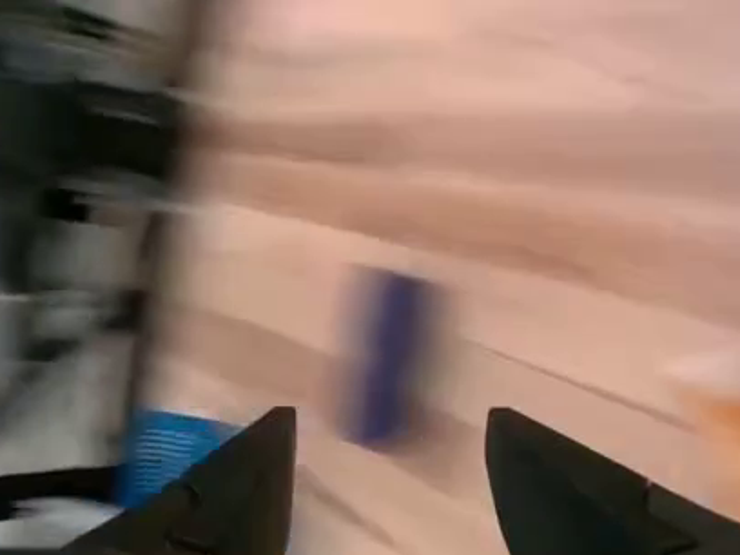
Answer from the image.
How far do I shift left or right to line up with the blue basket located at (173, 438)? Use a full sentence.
The left-right offset of the blue basket located at (173, 438) with respect to the end effector is 14.6 cm to the left.
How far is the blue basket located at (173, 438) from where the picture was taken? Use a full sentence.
The blue basket located at (173, 438) is at a depth of 48.6 cm.
